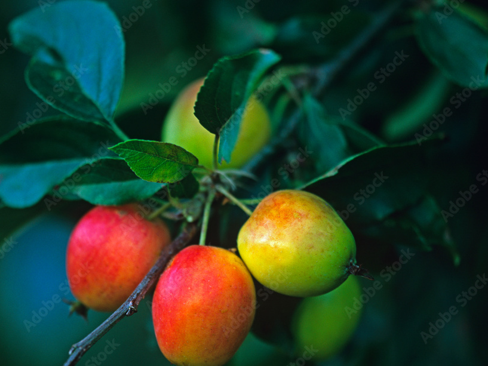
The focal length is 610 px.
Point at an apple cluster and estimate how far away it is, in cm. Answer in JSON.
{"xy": [219, 274], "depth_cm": 17.6}
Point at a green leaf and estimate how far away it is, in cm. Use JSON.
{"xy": [376, 182], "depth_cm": 20.2}
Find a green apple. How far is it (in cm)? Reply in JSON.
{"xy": [297, 245], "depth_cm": 17.2}
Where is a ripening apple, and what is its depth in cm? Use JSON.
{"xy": [203, 308], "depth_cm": 17.2}
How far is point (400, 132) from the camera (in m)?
0.308
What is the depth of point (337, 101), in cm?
31.2
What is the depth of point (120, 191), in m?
0.198
